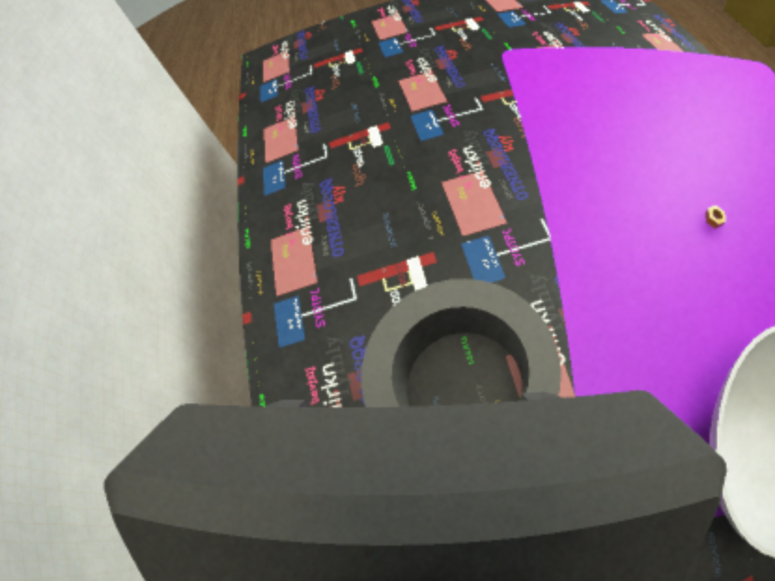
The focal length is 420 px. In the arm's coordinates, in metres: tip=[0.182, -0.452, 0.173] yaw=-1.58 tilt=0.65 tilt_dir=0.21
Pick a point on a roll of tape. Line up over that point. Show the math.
Roll of tape: pixel (452, 318)
Going straight down, the gripper lands at: (453, 439)
Offset right in the picture ~ 0.006 m
Offset up in the picture ~ 0.071 m
Picture right, in the arm's axes = (cos(yaw), sin(yaw)) = (cos(-1.58), sin(-1.58)) = (-0.009, -1.000)
Picture up, in the arm's axes = (-sin(yaw), cos(yaw)) = (1.000, -0.009)
Move = offset right * picture right + offset up * picture up = 0.006 * (-0.009, -1.000) + 0.071 * (1.000, -0.009) = (0.071, -0.007) m
Goal = tip + move = (0.182, -0.452) + (0.071, -0.007) = (0.253, -0.459) m
Distance to move = sqrt(0.071**2 + (-0.007)**2) = 0.071 m
Already lined up (within 0.02 m)? 0.071 >= 0.02, so no
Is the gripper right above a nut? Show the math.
Nut: pixel (712, 219)
Going straight down, the gripper lands at: (453, 439)
Offset right in the picture ~ 0.224 m
Offset up in the picture ~ 0.141 m
Picture right, in the arm's axes = (cos(yaw), sin(yaw)) = (cos(-1.58), sin(-1.58)) = (-0.009, -1.000)
Picture up, in the arm's axes = (-sin(yaw), cos(yaw)) = (1.000, -0.009)
Move = offset right * picture right + offset up * picture up = 0.224 * (-0.009, -1.000) + 0.141 * (1.000, -0.009) = (0.139, -0.225) m
Goal = tip + move = (0.182, -0.452) + (0.139, -0.225) = (0.321, -0.677) m
Distance to move = sqrt(0.139**2 + (-0.225)**2) = 0.264 m
Lined up (within 0.02 m)? 0.264 >= 0.02, so no
